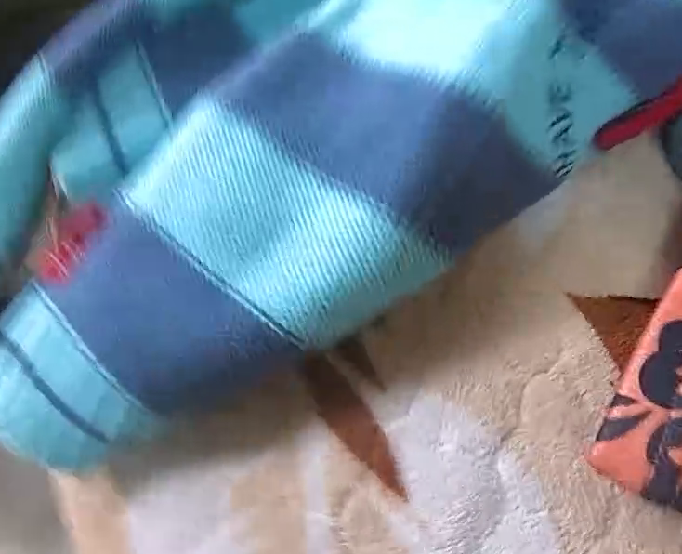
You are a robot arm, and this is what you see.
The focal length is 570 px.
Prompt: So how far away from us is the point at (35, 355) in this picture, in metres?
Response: 0.130 metres

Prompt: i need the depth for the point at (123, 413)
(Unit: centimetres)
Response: 13.2 centimetres

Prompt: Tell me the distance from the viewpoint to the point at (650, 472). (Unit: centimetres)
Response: 12.7 centimetres

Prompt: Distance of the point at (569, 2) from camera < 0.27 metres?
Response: yes

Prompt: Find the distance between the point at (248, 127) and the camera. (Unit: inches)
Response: 6.0 inches

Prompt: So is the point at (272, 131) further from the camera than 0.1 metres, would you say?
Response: yes

